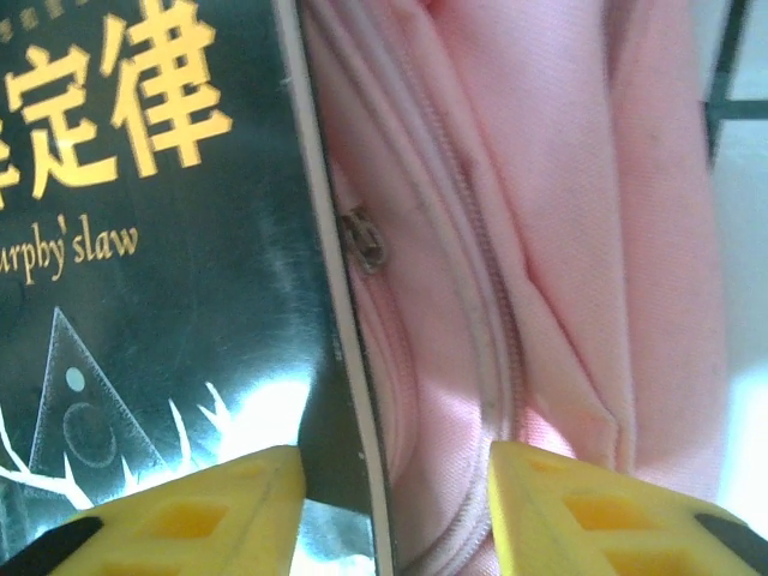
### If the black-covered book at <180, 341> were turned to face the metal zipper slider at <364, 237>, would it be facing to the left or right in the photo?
right

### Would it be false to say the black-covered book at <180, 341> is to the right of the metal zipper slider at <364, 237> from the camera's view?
yes

